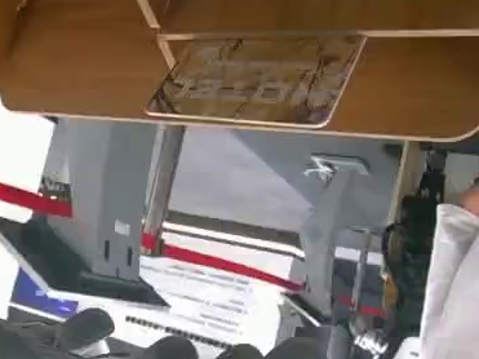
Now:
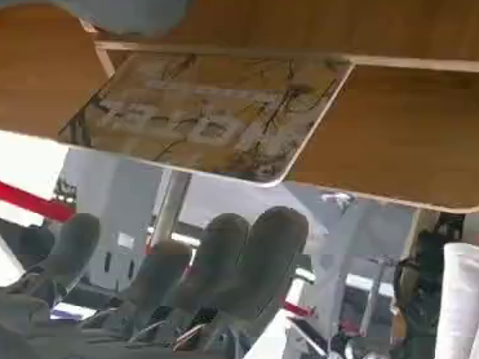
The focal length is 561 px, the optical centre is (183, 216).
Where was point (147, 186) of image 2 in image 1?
[137, 177]
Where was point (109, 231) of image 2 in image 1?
[105, 220]
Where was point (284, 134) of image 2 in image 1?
[324, 91]
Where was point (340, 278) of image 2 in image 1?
[328, 250]
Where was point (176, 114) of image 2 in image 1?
[238, 84]
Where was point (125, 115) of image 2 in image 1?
[198, 88]
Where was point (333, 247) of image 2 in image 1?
[320, 220]
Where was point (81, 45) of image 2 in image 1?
[130, 38]
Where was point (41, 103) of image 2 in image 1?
[101, 89]
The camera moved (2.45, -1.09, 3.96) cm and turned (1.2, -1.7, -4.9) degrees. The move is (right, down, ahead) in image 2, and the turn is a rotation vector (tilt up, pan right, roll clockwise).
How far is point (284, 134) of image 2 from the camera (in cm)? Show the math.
Match in image 1: (324, 91)
Lens distortion: small
Without the rotation = (324, 91) rotated by (-1.2, 1.7, 4.9) degrees = (351, 116)
Parallax in x = 351 - 284 = 67 px
Pixels from centre = 351 - 183 = 168 px
Depth = (focal length × move right - pixels from centre × move ahead) / parallax = (561 × 2.45 - 168 × 3.96) / 67 = (1374.45 - 665.28) / 67 = 709.17 / 67 = 10.6 cm
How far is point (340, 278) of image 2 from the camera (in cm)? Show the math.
Match in image 1: (328, 250)
Lens distortion: small
Without the rotation = (328, 250) rotated by (-1.2, 1.7, 4.9) degrees = (342, 275)
Parallax in y = 275 - 278 = -3 px, too small to triangulate
Estimated depth ≈ 334.6 cm
